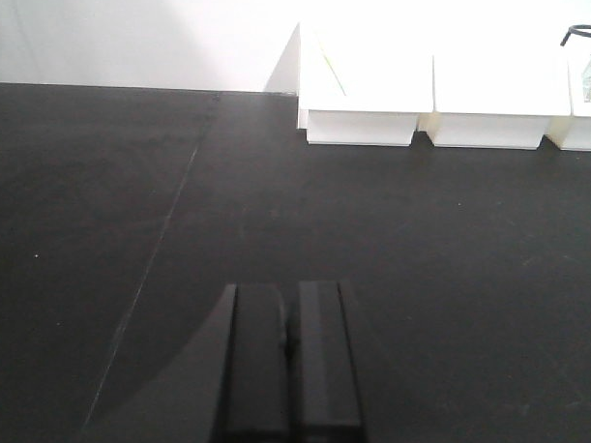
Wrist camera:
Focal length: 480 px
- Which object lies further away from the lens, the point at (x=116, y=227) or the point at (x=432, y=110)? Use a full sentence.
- In terms of distance to the camera, between the point at (x=116, y=227) and the point at (x=432, y=110) the larger belongs to the point at (x=432, y=110).
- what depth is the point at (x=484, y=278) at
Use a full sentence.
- In this image, the depth of the point at (x=484, y=278) is roughly 38.6 centimeters.
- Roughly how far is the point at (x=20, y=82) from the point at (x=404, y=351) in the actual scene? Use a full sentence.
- The point at (x=20, y=82) and the point at (x=404, y=351) are 73.3 centimeters apart.
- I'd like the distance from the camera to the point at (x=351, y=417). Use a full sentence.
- Looking through the camera, the point at (x=351, y=417) is about 7.3 centimeters away.
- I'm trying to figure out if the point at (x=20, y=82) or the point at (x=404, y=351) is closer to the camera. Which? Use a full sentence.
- In the depth comparison of the point at (x=20, y=82) and the point at (x=404, y=351), the closer one is the point at (x=404, y=351).
